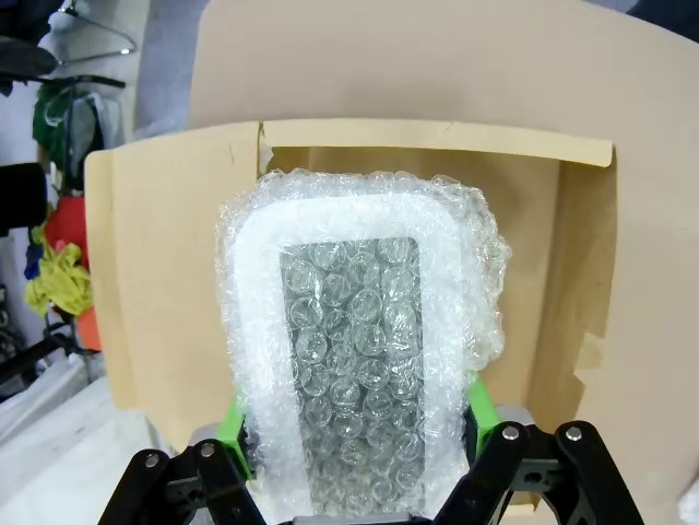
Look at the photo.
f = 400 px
> Is the box at (165, 275) or is pixel (128, 98) the farther one from the camera?
Pixel (128, 98).
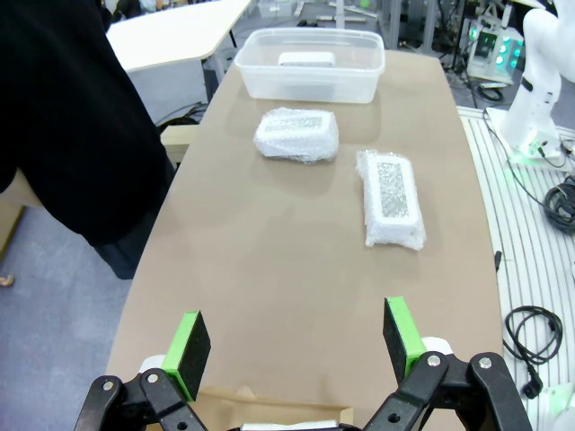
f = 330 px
> Is pixel (179, 139) or is pixel (527, 299) the farther one from the camera?
Pixel (179, 139).
